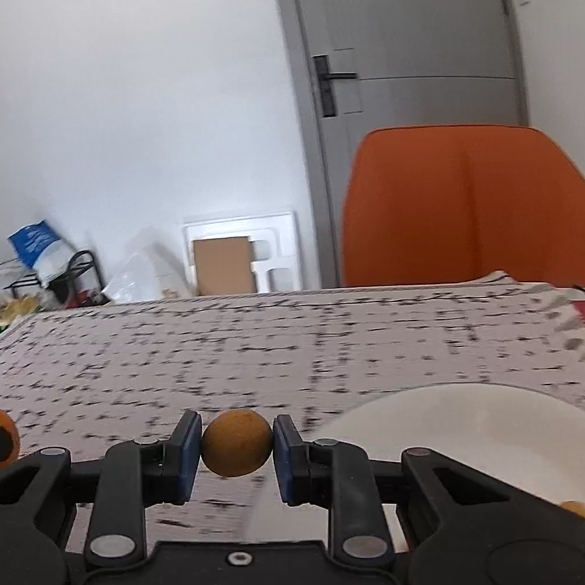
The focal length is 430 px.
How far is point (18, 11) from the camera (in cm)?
141.5
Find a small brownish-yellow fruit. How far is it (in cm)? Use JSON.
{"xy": [237, 441], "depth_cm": 12.0}
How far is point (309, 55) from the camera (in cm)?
133.0
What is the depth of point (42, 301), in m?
1.92
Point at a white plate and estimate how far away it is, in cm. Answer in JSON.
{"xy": [486, 418], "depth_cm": 20.7}
